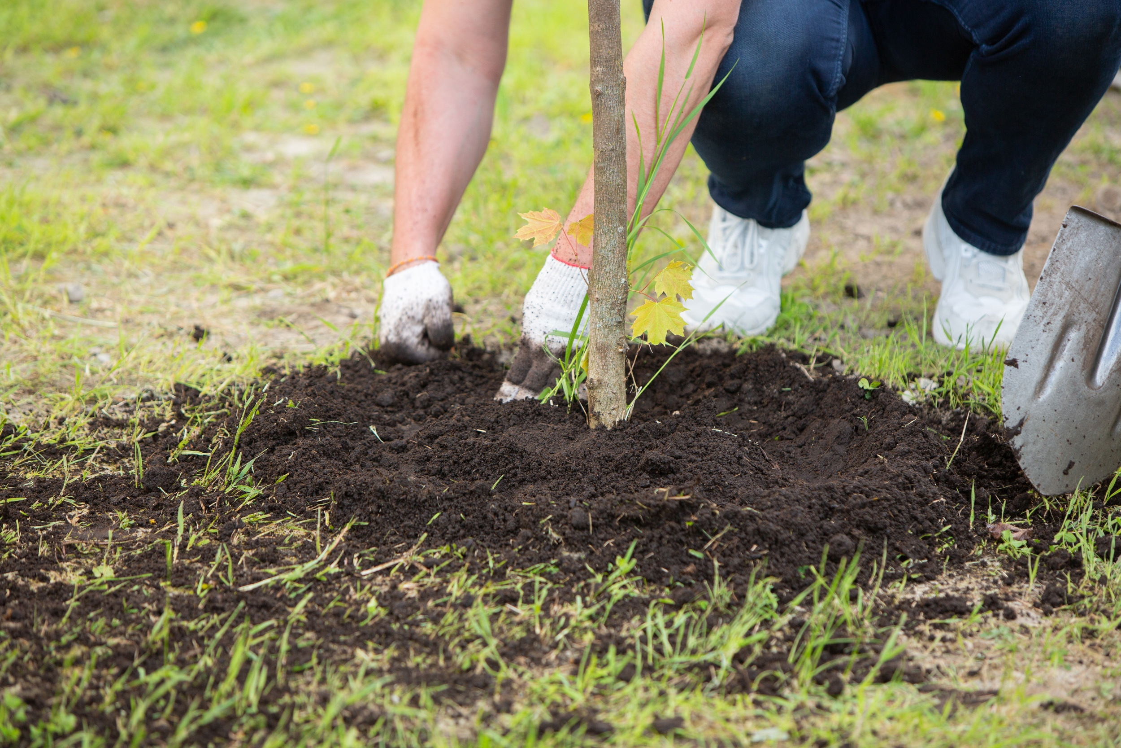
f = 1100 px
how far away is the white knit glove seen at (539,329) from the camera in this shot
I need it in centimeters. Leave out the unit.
111.6
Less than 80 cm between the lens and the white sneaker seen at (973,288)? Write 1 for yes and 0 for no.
0
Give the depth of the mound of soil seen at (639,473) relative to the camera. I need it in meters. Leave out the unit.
1.026
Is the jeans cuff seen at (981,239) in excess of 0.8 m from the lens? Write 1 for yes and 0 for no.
1
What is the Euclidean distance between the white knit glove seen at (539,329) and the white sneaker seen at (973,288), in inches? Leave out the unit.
22.1
